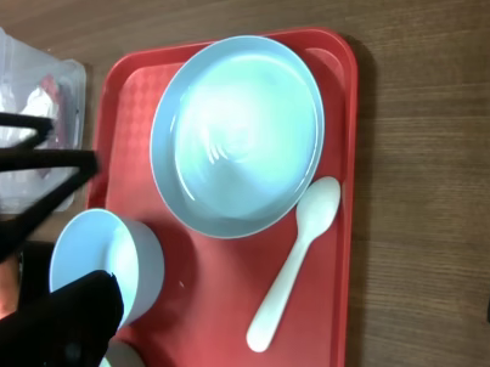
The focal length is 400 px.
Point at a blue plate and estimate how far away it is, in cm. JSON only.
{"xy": [240, 118], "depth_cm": 37.4}
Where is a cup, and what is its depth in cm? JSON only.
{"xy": [107, 243], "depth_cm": 41.4}
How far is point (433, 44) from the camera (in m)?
0.315
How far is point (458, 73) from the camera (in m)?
0.303
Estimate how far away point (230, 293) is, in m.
0.351
